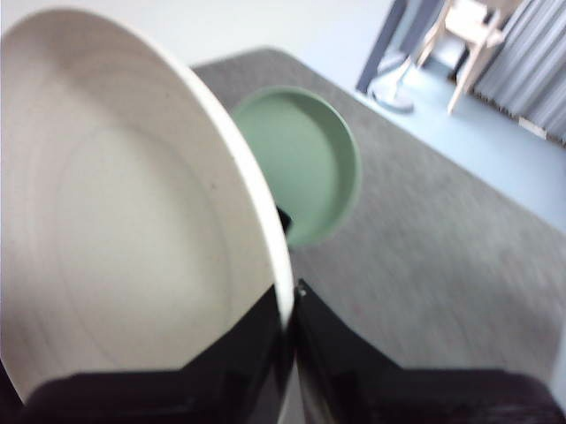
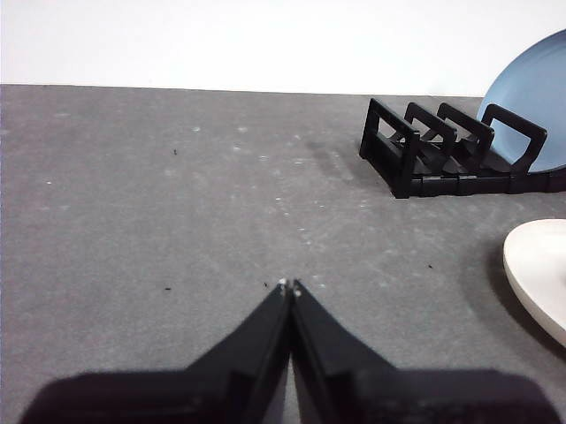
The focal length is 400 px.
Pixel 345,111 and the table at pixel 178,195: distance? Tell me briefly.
Straight line: 39.5 centimeters.

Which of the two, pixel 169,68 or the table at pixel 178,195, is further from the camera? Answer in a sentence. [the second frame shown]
It would be pixel 169,68.

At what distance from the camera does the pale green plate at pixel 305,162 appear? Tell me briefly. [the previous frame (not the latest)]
Close to 49.7 centimeters.

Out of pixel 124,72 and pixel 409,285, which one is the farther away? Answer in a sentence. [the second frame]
The farther one is pixel 124,72.

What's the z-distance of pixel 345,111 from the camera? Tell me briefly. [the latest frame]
Approximately 70.6 centimeters.

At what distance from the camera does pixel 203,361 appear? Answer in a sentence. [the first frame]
I'd say 8.2 centimeters.

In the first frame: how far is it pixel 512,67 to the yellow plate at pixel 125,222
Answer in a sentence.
I get 319.2 centimeters.

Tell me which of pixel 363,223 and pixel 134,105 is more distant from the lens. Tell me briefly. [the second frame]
Probably pixel 134,105.

